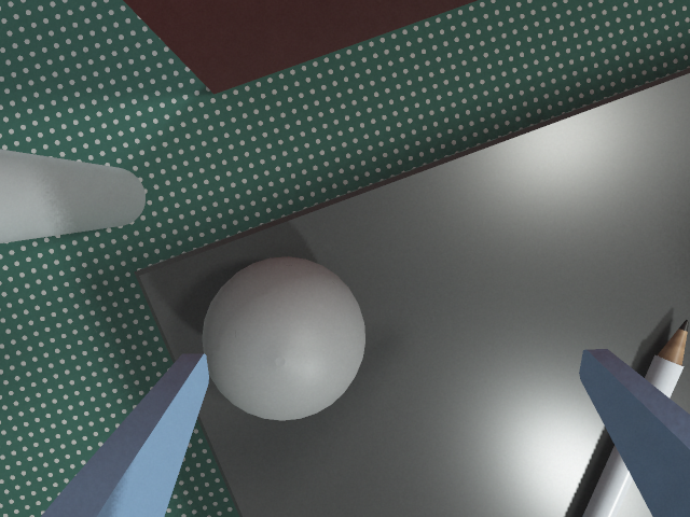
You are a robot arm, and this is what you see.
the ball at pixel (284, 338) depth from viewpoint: 15.8 centimeters
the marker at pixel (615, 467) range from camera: 22.1 centimeters
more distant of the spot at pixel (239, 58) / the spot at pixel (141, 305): the spot at pixel (141, 305)
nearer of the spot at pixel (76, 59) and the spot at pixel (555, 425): the spot at pixel (555, 425)
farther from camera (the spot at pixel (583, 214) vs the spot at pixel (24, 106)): the spot at pixel (24, 106)
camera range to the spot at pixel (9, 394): 83.5 centimeters
